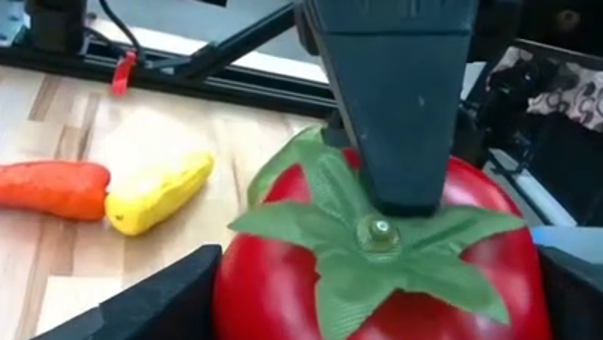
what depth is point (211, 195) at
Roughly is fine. Roughly 17 inches.
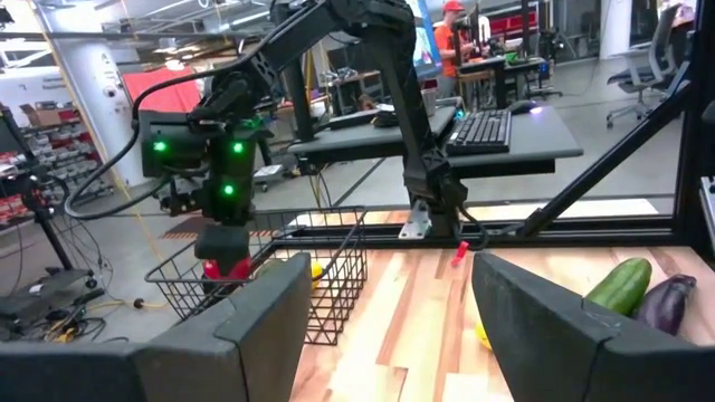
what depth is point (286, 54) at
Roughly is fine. Roughly 18 inches.
